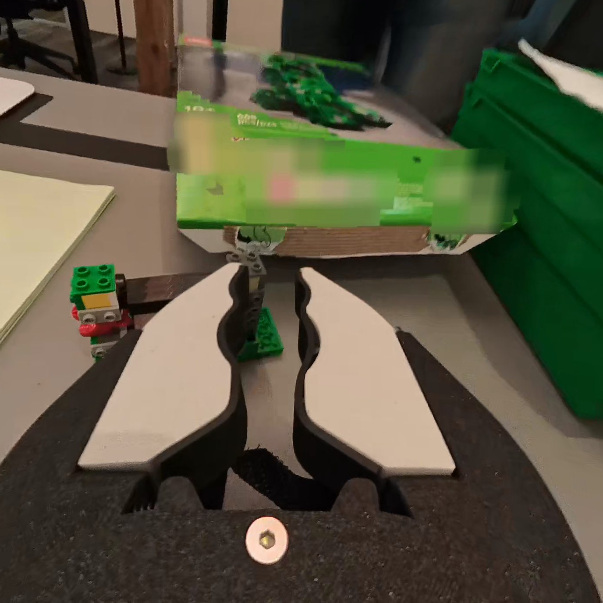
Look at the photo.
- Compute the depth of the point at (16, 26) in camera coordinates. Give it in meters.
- Approximately 2.583 m.
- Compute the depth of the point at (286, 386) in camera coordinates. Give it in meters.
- Approximately 0.192 m.
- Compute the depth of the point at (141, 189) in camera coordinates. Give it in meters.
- Approximately 0.290 m.
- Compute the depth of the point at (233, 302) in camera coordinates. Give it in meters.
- Approximately 0.103 m.
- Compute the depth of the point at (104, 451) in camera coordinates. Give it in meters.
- Approximately 0.062 m.
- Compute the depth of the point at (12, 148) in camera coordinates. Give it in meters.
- Approximately 0.292 m.
